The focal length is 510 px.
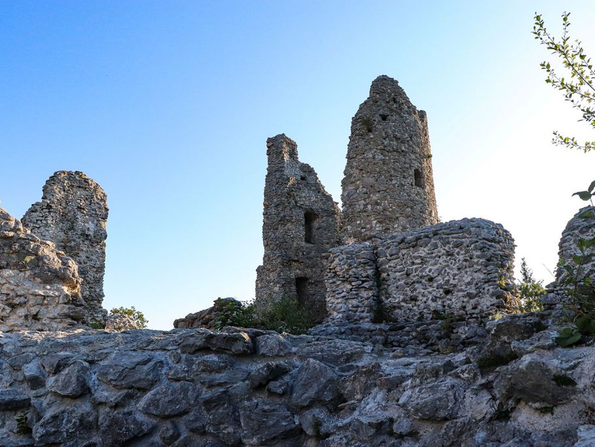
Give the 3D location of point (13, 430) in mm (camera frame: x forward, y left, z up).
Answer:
(4247, 2361, -1722)

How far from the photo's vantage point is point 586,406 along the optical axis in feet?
8.60

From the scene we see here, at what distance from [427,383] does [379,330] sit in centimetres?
515

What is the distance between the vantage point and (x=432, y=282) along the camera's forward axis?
9.10 meters

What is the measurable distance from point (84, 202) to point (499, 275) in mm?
13232

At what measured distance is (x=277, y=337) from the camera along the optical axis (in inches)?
184

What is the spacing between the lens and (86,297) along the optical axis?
1558cm

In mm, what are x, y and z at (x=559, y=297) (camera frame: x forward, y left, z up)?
(6975, -3547, -1004)

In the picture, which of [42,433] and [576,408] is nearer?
[576,408]

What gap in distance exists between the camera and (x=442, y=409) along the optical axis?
10.4 ft

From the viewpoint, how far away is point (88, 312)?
14670mm

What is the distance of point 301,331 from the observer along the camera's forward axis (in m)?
10.0

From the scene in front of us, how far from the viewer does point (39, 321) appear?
685cm

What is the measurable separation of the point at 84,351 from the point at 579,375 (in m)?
4.11

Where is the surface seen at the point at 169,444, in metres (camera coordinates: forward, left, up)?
(3.97, 0.99, -1.71)

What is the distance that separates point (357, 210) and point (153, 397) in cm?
948

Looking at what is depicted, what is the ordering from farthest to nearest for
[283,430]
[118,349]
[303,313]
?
[303,313] → [118,349] → [283,430]

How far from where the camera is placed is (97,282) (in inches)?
631

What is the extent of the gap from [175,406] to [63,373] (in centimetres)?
113

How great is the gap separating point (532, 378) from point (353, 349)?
6.51ft

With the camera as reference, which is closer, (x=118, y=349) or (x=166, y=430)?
(x=166, y=430)

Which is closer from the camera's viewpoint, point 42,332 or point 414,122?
point 42,332

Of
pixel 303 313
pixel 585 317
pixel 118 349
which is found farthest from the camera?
pixel 303 313
